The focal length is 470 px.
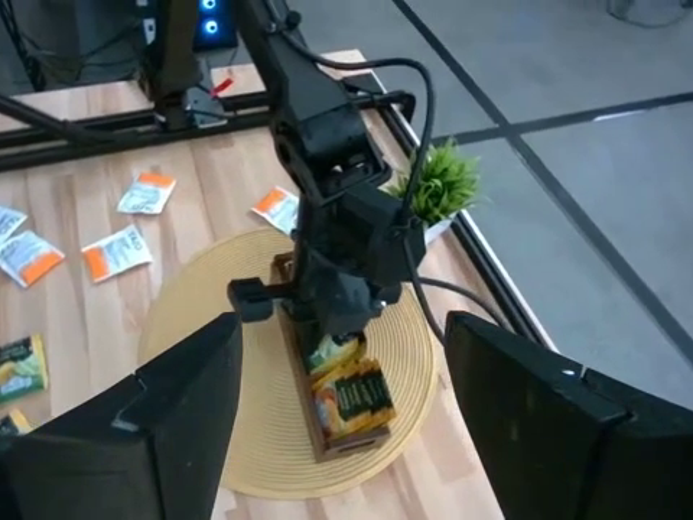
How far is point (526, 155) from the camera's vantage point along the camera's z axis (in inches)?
85.50

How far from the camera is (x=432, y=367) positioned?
0.605 meters

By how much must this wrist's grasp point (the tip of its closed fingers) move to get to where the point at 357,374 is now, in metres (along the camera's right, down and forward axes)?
(0.009, 0.106, 0.399)

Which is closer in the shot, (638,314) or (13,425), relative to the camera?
(13,425)

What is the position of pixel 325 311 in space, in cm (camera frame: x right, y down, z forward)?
(-2.0, 4.8, 44.3)

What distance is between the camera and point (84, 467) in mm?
41

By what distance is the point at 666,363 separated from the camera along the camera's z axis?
167.0 cm

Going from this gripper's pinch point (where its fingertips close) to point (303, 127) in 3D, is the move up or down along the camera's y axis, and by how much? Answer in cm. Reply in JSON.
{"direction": "up", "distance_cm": 13.0}

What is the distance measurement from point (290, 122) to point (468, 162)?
1.007 feet

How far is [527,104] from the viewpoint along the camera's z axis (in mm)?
2389

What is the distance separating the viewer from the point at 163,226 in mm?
670

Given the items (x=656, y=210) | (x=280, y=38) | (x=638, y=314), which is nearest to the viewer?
(x=280, y=38)

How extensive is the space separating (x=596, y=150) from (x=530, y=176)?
422 millimetres

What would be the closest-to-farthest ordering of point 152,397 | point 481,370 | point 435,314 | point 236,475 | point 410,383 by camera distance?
1. point 152,397
2. point 481,370
3. point 236,475
4. point 410,383
5. point 435,314

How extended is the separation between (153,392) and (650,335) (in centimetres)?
199.9

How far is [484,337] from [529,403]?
0.058 ft

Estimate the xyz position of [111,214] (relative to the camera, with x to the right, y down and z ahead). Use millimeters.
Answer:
(-348, -68, 669)

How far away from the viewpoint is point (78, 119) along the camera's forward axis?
74.5 cm

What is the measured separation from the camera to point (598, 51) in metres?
2.753

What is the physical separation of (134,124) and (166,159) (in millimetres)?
92

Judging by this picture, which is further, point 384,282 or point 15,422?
point 15,422

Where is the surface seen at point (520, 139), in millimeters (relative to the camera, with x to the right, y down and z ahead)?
(800, -559, 2232)

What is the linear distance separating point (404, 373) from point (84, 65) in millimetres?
1868

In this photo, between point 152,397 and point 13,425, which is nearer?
point 152,397

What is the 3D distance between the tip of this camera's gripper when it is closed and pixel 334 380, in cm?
41.3

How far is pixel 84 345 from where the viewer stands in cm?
55.4

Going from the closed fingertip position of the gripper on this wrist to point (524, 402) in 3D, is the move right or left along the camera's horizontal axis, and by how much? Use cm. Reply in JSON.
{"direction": "right", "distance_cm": 2.8}
